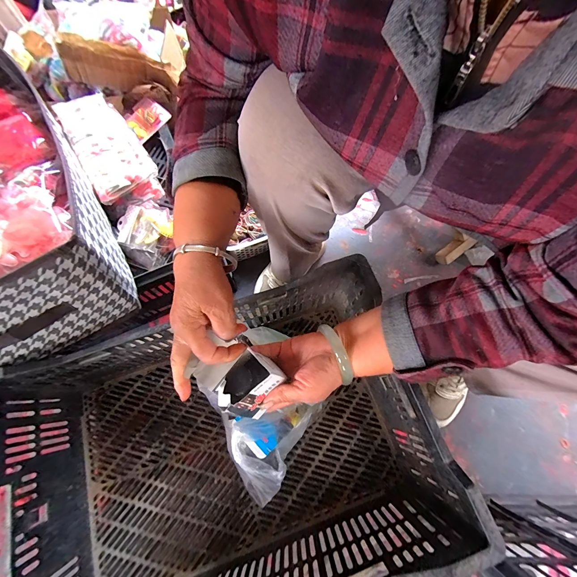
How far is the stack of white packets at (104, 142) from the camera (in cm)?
47.9
